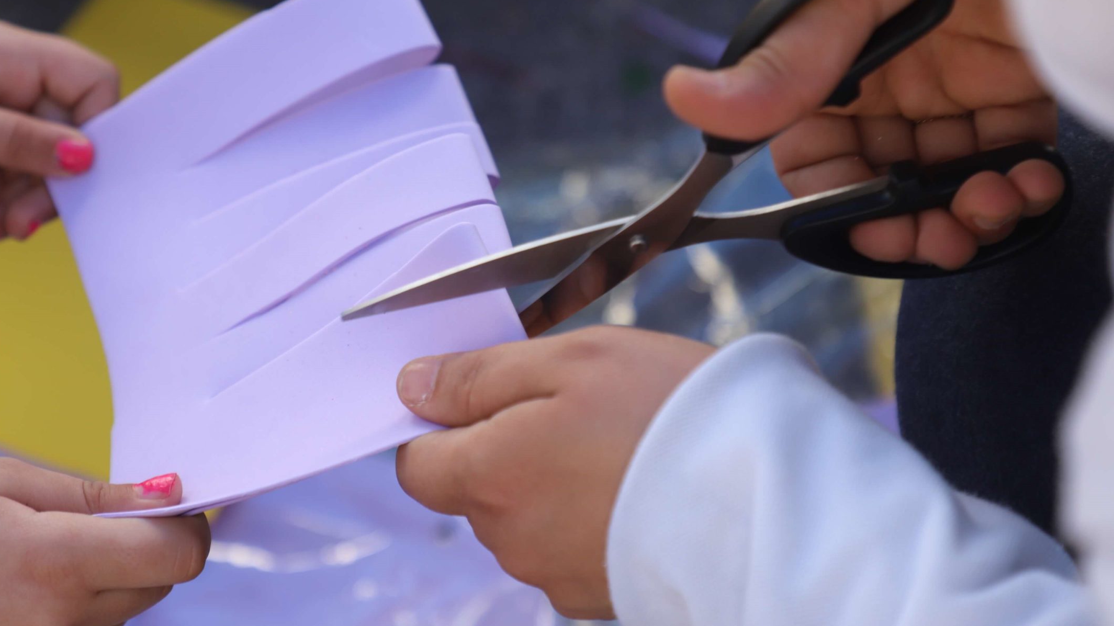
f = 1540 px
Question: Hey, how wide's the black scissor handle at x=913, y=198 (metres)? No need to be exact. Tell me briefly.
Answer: 0.03 metres or so.

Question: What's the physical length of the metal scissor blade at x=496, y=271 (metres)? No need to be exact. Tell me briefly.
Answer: Approximately 0.08 metres.

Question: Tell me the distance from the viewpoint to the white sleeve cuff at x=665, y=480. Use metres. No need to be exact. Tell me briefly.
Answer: The white sleeve cuff at x=665, y=480 sits about 0.36 metres away.

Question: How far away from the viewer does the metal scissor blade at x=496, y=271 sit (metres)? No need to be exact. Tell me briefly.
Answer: The depth is 0.41 metres.

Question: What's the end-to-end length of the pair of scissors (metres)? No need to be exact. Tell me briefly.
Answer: Probably 0.20 metres.

